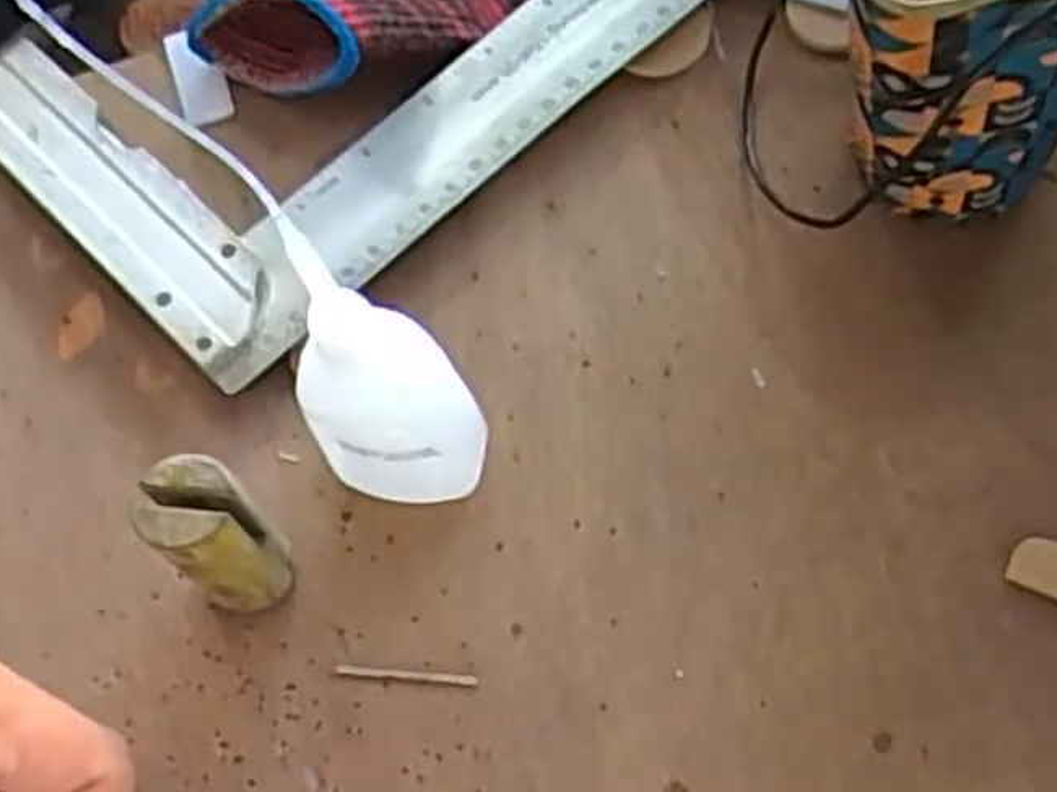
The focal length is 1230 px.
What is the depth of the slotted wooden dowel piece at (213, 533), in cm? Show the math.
Endpoints: (150, 466), (284, 600)
Actual size ≈ 4.8 cm
Size in pixels = sqrt((284 - 150)^2 + (600 - 466)^2) = 190 px
Depth = focal length * actual size / size in pixels = 1230 * 4.8 / 190 = 31.1 cm
